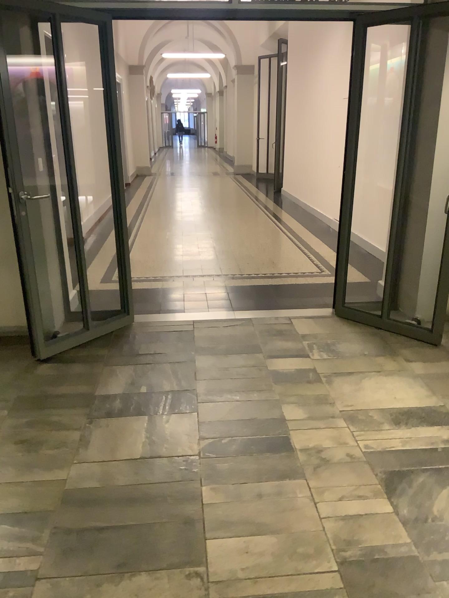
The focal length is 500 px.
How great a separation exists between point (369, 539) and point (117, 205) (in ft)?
8.70

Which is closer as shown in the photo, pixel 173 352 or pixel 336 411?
pixel 336 411

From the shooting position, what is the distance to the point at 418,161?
3607mm

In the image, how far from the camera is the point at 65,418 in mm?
2609

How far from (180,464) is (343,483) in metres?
0.72

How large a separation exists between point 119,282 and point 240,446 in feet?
5.64

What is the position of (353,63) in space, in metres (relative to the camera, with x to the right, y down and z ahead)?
(0.88, -1.55, 3.36)

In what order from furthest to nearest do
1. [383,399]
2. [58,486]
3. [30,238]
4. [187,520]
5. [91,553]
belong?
[30,238] > [383,399] > [58,486] > [187,520] > [91,553]

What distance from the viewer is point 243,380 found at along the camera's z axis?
297cm

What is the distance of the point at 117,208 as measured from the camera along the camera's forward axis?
11.7 ft

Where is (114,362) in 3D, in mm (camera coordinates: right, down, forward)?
(-699, 447, 3193)

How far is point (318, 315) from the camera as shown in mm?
3941

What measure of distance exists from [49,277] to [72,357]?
62cm

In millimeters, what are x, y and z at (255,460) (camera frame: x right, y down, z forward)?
(144, 772, 2287)

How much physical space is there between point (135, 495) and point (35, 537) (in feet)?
1.33

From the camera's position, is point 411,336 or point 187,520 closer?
point 187,520

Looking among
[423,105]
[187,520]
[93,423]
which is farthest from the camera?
[423,105]

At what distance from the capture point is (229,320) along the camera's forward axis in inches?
152

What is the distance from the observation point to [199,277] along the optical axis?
484 centimetres

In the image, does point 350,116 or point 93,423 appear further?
point 350,116

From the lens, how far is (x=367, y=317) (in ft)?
12.3

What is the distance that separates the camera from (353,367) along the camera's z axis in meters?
3.14

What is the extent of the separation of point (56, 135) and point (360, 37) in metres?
2.18
